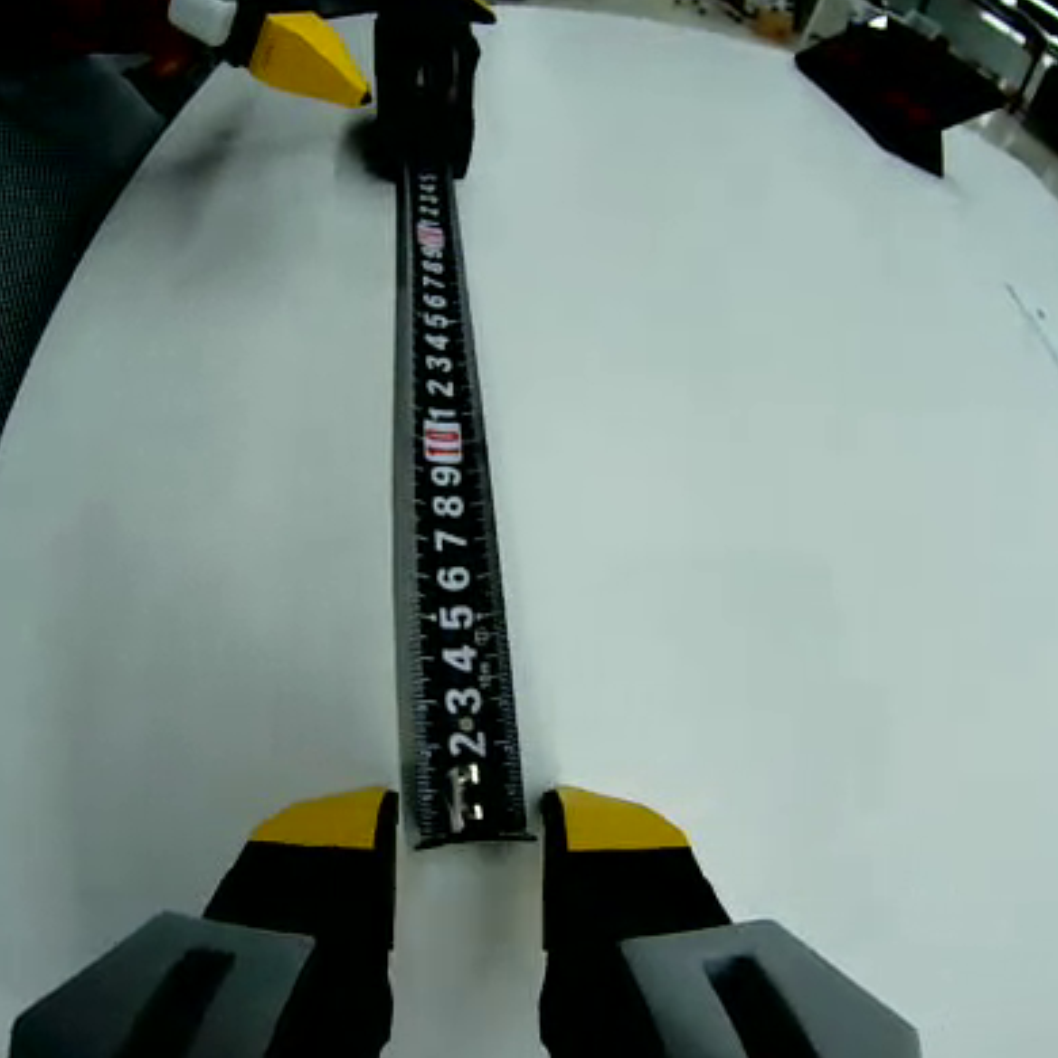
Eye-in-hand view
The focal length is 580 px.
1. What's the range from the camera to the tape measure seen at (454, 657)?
~129 millimetres.
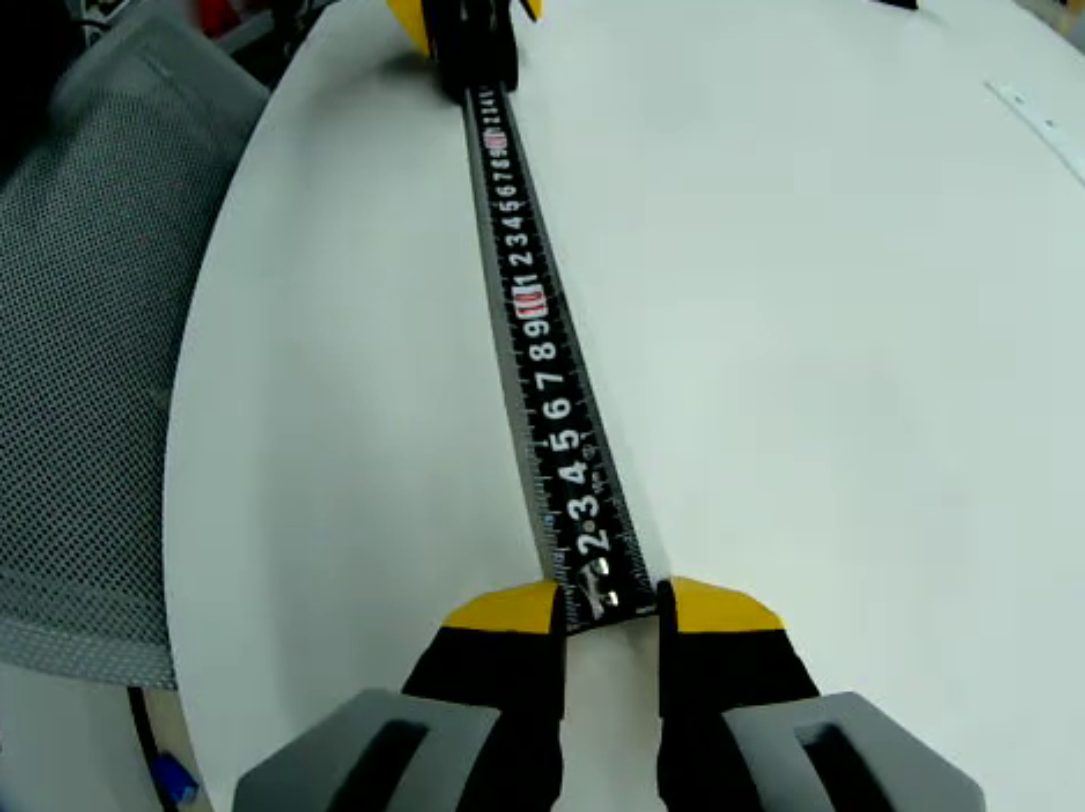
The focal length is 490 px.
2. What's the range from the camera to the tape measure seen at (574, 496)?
~131 millimetres.
